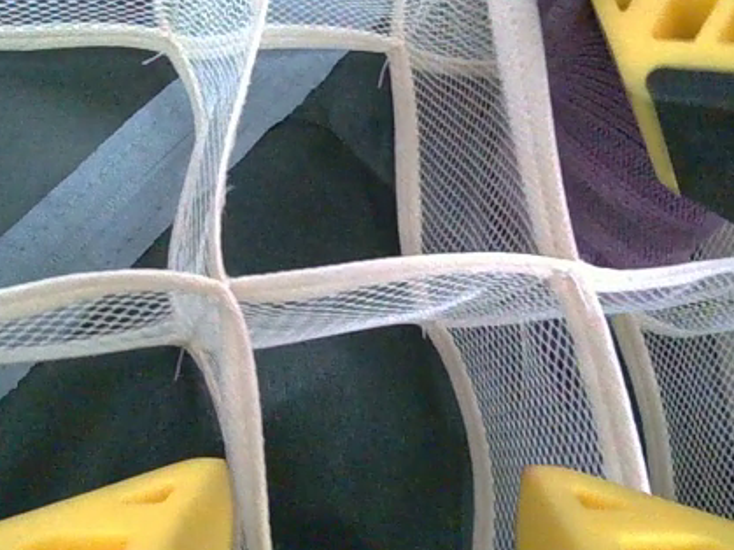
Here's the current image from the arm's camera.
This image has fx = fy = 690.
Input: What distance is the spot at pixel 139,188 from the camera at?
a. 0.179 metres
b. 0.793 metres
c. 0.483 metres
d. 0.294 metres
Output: a. 0.179 metres
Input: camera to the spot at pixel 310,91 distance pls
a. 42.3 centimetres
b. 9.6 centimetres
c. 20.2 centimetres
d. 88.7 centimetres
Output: c. 20.2 centimetres
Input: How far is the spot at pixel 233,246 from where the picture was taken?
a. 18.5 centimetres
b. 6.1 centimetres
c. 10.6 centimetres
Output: a. 18.5 centimetres
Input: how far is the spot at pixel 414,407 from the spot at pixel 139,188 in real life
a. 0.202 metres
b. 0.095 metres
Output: b. 0.095 metres
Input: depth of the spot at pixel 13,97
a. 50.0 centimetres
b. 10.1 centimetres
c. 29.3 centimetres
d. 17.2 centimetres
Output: d. 17.2 centimetres
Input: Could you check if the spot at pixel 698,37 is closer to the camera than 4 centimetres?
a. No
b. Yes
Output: a. No
